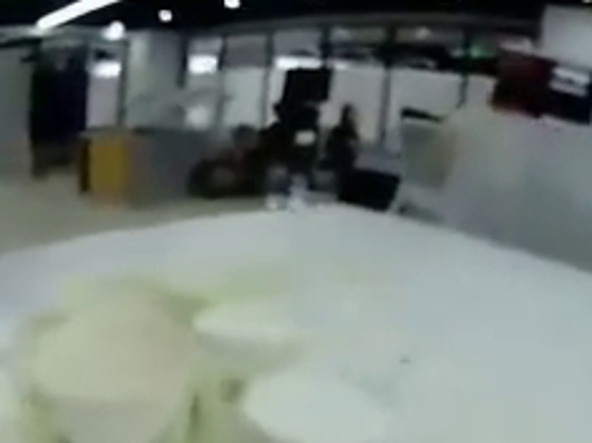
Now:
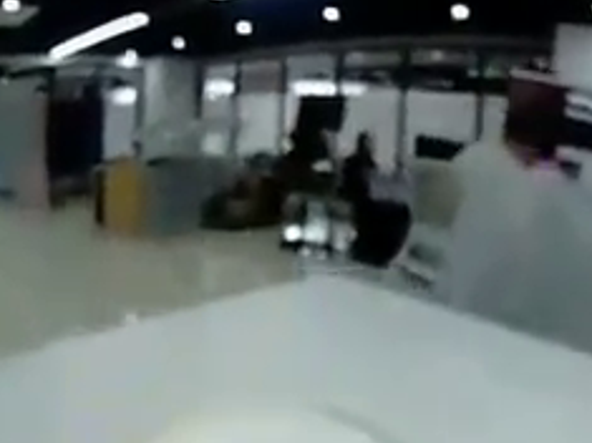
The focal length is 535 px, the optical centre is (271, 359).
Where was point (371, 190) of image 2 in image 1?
[356, 158]
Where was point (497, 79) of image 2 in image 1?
[482, 59]
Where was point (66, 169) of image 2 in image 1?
[50, 139]
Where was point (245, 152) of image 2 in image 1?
[229, 124]
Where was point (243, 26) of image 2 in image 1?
[231, 0]
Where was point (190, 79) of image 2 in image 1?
[175, 53]
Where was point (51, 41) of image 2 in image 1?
[40, 11]
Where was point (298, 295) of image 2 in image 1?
[304, 217]
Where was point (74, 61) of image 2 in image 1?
[60, 32]
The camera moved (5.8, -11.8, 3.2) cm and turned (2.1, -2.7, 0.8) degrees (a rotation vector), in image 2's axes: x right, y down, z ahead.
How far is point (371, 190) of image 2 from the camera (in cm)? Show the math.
Match in image 1: (356, 158)
Lens distortion: too large to triangulate
Depth ≈ 453.1 cm
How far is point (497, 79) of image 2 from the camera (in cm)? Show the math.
Match in image 1: (482, 59)
Lens distortion: too large to triangulate
Depth ≈ 450.9 cm
